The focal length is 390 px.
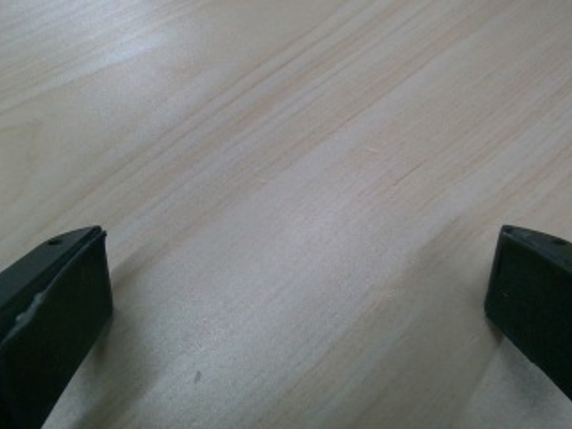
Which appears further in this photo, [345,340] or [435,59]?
[435,59]

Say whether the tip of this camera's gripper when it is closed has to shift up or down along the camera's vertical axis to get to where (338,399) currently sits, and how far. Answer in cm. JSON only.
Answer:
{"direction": "down", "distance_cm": 3.6}

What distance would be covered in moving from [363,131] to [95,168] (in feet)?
0.275

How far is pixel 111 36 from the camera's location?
137mm

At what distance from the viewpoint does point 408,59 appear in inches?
5.53

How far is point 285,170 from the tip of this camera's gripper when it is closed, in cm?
2.1

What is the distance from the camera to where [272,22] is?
0.477ft

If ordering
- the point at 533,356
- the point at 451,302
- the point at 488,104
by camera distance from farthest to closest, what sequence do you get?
the point at 488,104, the point at 451,302, the point at 533,356

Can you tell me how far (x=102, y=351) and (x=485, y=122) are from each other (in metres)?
0.132

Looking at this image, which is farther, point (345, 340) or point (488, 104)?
point (488, 104)

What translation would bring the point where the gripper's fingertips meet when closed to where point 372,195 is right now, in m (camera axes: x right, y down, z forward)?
(0.024, -0.013, 0.002)

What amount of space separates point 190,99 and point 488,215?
3.88 inches

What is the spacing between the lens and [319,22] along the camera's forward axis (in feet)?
0.481

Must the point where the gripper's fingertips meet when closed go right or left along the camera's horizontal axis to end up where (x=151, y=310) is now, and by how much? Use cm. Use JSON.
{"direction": "left", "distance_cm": 3.6}

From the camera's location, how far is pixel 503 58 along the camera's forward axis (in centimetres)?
14.4

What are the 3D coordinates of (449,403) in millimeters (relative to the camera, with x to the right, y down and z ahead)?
(38, 44, 93)

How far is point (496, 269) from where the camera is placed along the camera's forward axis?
0.087 meters

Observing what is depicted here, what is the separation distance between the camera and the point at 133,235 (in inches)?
4.15

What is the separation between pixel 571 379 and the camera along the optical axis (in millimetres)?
72

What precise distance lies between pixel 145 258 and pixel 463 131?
0.105 metres

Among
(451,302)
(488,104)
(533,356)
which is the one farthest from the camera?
(488,104)

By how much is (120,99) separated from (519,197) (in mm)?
128

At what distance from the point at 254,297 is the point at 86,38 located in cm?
11.3

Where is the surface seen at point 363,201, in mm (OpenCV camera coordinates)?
(22, -4, 115)

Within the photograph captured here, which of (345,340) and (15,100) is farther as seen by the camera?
(15,100)

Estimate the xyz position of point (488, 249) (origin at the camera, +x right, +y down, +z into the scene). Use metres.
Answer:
(0.056, 0.010, 0.111)

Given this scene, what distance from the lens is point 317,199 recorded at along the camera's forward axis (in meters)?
0.114
